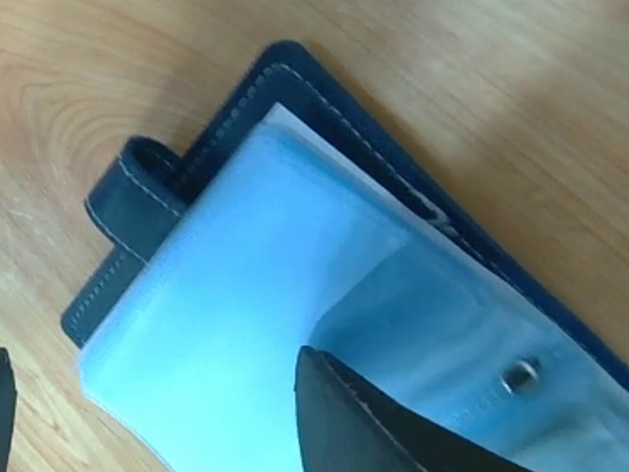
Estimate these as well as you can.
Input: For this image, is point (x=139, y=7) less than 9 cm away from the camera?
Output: Nope
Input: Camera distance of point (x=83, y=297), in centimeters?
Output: ~18.1 cm
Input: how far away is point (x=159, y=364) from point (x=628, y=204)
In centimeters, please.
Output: ~9.4 cm
